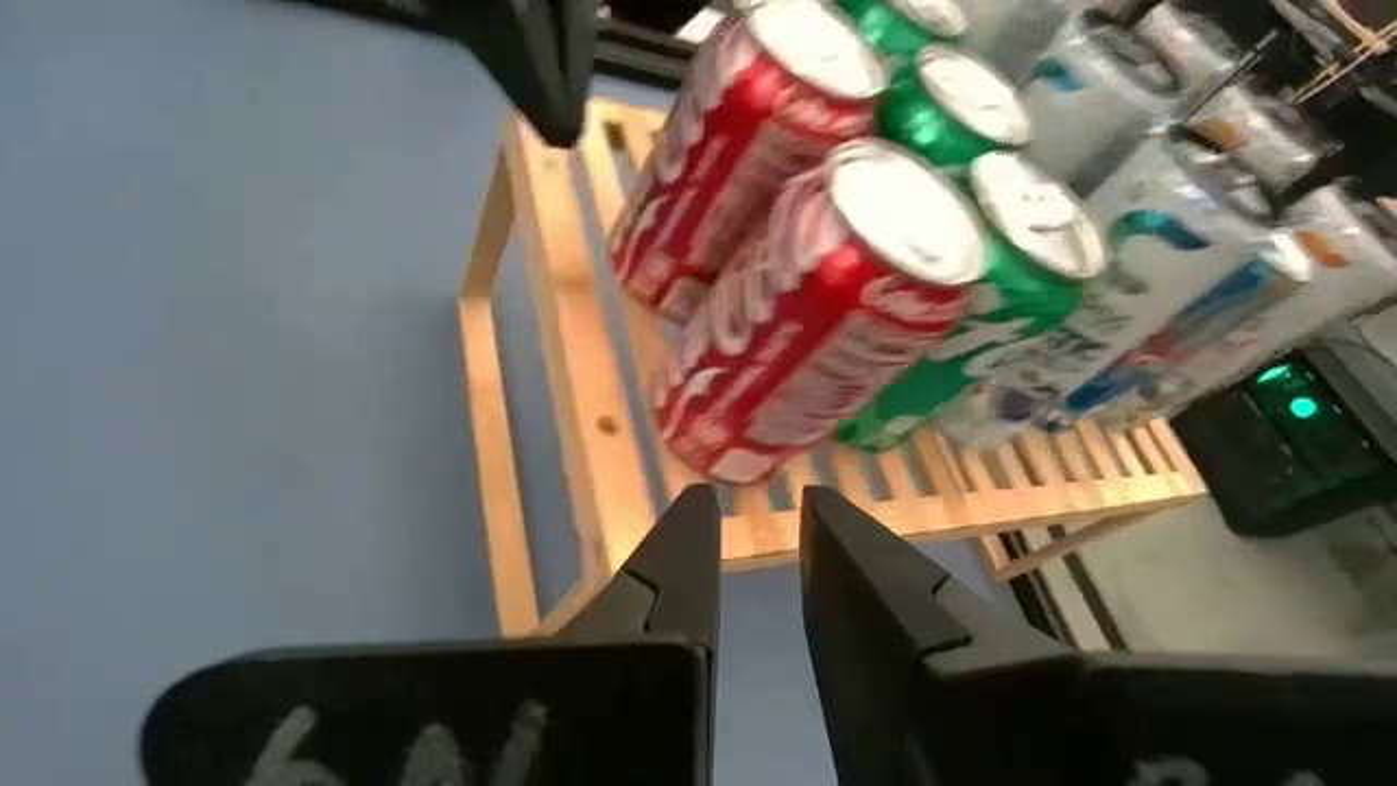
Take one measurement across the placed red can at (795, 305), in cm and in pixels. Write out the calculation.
Actual size: about 6.0 cm
Endpoints: (733, 262), (893, 375)
Size in the image = sqrt((893 - 733)^2 + (375 - 262)^2) = 196 px
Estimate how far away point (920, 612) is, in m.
0.067
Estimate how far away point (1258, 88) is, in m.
0.358
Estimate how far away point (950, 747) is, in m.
0.059
